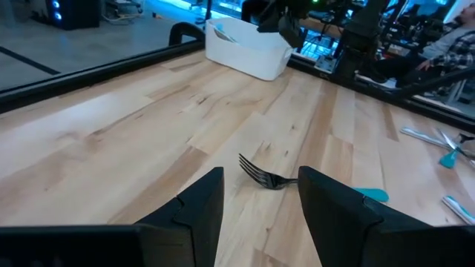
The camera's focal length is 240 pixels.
| end effector tip to the lone fork at (261,178) distance | 17.4 cm |
